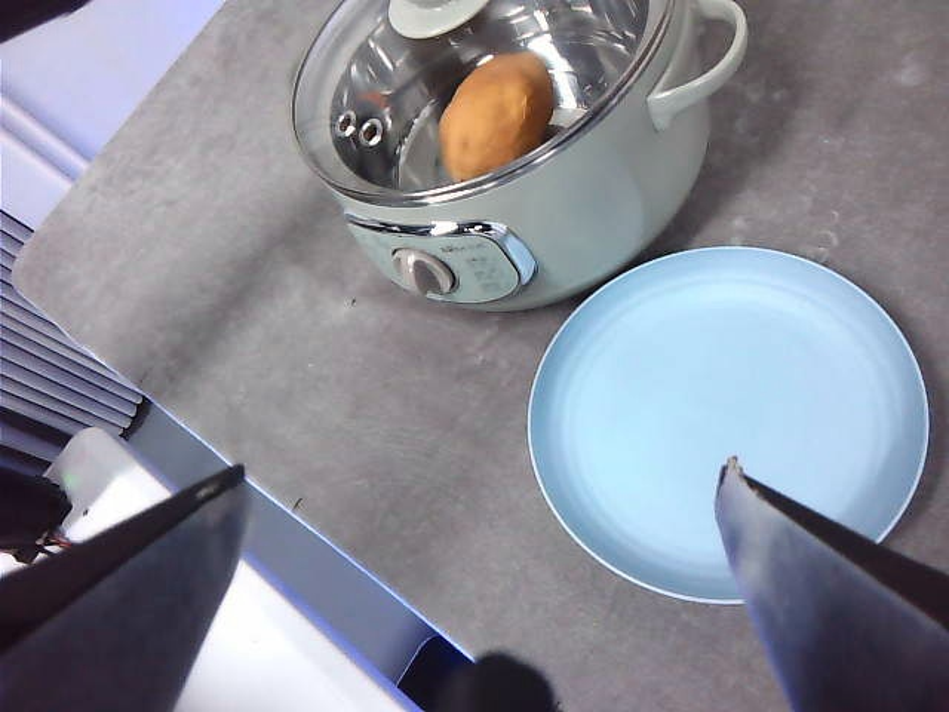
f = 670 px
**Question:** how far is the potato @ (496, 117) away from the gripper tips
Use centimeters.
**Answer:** Roughly 32.0 centimeters.

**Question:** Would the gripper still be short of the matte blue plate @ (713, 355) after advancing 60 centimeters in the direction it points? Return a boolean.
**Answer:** false

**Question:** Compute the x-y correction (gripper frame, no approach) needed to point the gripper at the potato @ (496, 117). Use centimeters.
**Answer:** Move the gripper 0.7 centimeters right and 5.9 centimeters up.

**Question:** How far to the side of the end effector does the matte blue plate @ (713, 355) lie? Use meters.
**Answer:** Close to 0.132 meters right.

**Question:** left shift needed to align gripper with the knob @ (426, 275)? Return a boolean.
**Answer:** true

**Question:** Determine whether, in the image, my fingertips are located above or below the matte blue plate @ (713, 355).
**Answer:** In the image, the fingertips are below the matte blue plate @ (713, 355).

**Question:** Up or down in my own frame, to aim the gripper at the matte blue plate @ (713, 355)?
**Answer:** Move down.

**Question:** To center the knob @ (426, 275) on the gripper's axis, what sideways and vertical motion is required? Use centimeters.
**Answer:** To center the knob @ (426, 275) on the tool axis, the gripper moves 3.4 centimeters left and 2.5 centimeters down.

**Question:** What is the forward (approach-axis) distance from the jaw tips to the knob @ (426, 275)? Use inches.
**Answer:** 10.4 inches.

